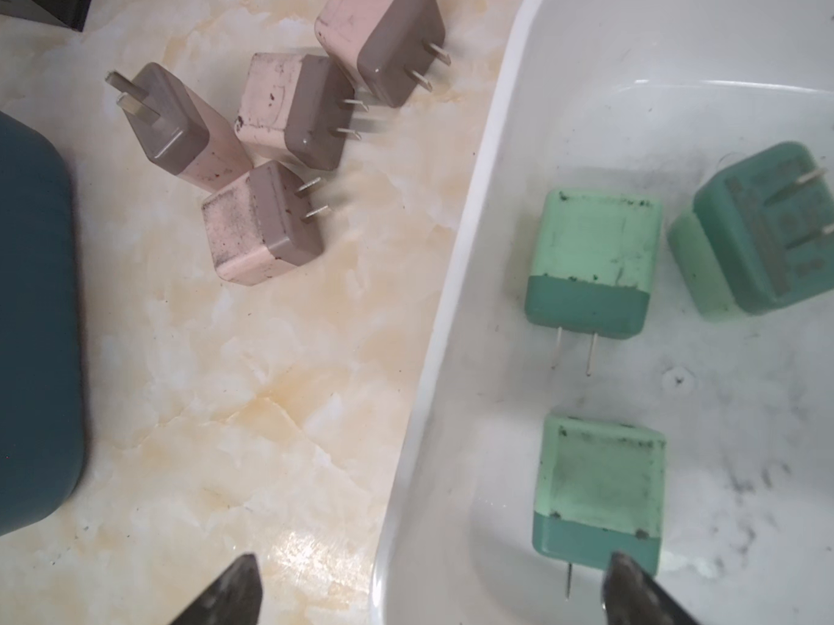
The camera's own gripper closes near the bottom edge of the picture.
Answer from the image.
Prompt: To get the tool pointing straight at the white box at pixel (493, 127), which way do I go and by how much? In m, please. Tell me briefly.
Response: I'd say 0.016 metres to the right and 0.091 metres up.

Prompt: How far must the jaws travel forward to reach the level of the white box at pixel (493, 127)? In m, please. Tell me briefly.
Response: 0.074 metres.

